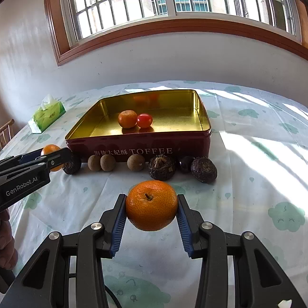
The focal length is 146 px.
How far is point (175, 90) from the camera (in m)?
0.299
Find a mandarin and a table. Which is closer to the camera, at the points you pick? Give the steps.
Mandarin: pixel (151, 205), depth: about 9.6 cm
Table: pixel (258, 165), depth: about 17.8 cm
Compare the depths: 9.6 < 17.8
Answer: mandarin
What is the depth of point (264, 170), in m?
0.170
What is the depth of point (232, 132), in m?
0.243
